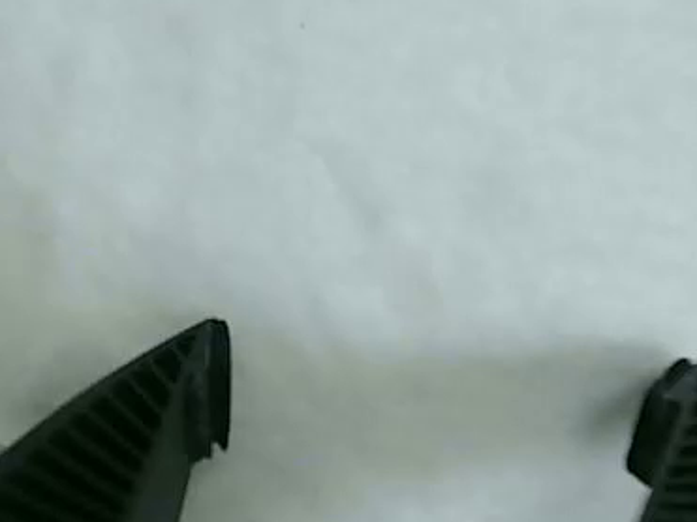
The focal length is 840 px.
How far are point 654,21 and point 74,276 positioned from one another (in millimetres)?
89

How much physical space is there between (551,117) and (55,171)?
2.80 inches

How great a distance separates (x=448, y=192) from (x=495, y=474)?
0.143 ft

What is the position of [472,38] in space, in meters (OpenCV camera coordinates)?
(0.017, -0.031, 0.118)

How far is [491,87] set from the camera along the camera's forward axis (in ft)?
0.390

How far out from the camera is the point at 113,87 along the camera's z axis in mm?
118

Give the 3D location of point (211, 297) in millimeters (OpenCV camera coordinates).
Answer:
(-20, 5, 124)

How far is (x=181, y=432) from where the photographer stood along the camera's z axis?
0.356 feet

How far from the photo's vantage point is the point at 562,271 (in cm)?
12.4

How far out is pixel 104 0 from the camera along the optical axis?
0.116 m

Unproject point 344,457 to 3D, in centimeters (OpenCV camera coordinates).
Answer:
(-0.1, 3.0, 13.0)

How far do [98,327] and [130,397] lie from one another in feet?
0.080

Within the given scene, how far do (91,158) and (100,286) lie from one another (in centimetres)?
1.9

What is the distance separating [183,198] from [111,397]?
3.3cm

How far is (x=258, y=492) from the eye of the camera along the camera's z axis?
130mm

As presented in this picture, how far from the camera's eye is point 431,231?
12.3 centimetres

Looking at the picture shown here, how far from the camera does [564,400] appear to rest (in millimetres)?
128

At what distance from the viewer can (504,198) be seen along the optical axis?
0.122 meters
